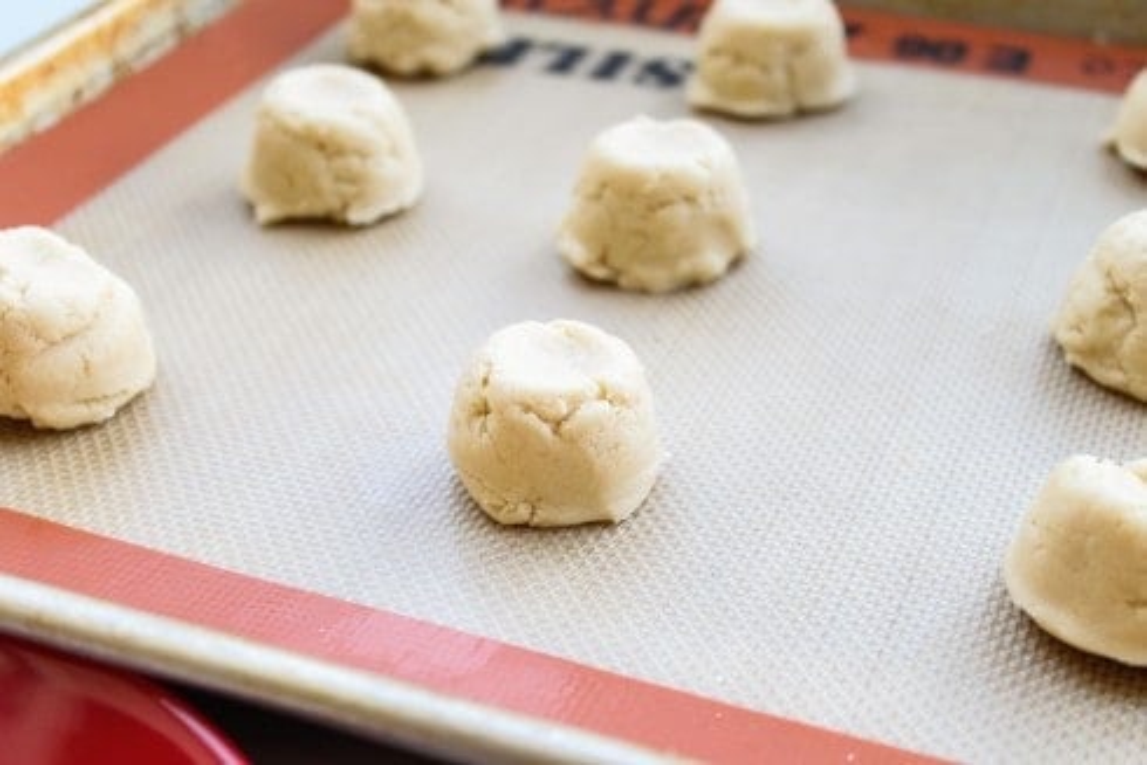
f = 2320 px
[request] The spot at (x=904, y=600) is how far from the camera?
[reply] 42.2 centimetres
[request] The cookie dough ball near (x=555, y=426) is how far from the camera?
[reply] 43.5 centimetres
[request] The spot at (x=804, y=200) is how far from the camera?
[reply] 55.2 centimetres
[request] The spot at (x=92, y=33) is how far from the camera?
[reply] 57.1 centimetres
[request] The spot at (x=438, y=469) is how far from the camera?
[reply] 45.7 centimetres
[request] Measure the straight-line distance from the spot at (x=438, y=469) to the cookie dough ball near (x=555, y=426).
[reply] 3.3 centimetres
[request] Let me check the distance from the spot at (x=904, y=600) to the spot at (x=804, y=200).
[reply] 15.4 centimetres
